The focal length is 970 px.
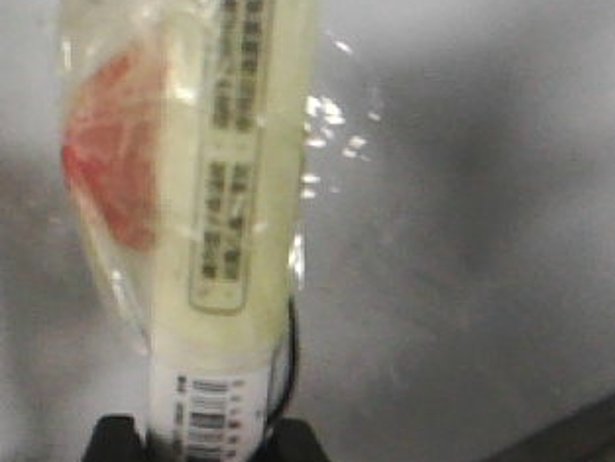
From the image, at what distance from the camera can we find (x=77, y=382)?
143mm

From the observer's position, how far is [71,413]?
143 millimetres

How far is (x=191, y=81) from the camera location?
90 millimetres

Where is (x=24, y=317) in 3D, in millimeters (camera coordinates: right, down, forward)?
(-40, 12, 136)

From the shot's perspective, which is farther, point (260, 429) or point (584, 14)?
point (584, 14)

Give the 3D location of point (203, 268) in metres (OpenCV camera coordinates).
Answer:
(-0.010, 0.004, 0.095)

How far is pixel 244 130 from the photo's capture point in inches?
3.55

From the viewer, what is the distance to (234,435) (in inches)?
4.02

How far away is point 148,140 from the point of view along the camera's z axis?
96mm

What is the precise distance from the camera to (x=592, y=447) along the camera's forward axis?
0.244m

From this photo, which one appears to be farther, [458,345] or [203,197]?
[458,345]

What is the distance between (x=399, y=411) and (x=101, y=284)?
104mm

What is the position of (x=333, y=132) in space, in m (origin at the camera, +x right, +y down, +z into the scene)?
(0.004, -0.017, 0.170)

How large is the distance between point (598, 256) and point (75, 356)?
14.1cm

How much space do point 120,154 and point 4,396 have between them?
53 mm

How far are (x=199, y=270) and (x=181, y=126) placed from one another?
1.4cm

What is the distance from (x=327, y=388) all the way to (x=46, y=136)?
0.075 meters

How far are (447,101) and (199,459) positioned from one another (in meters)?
0.106

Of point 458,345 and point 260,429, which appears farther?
point 458,345

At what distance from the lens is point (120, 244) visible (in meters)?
0.102

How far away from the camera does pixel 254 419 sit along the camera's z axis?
10.2 centimetres
